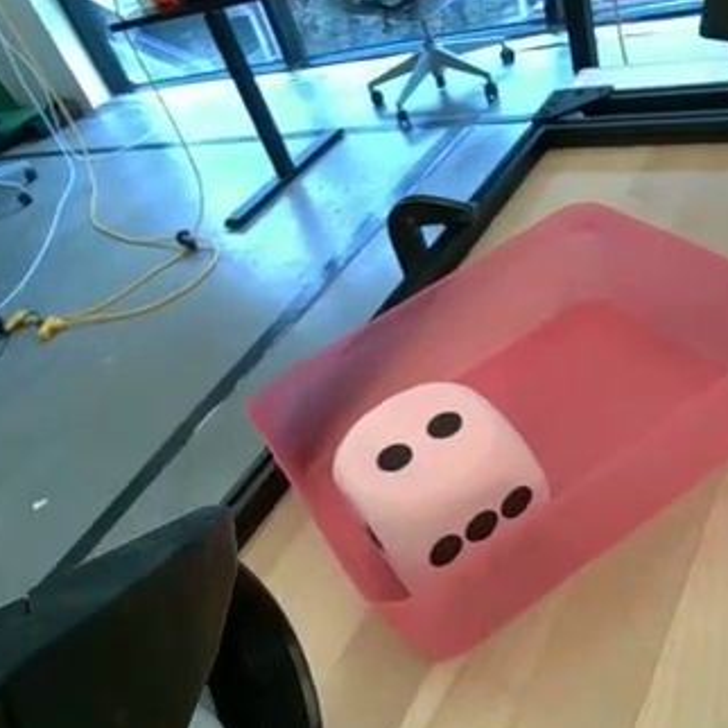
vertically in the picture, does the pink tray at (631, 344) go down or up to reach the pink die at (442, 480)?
down

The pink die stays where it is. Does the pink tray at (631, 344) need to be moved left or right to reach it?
left

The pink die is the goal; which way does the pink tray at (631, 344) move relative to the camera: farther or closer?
closer

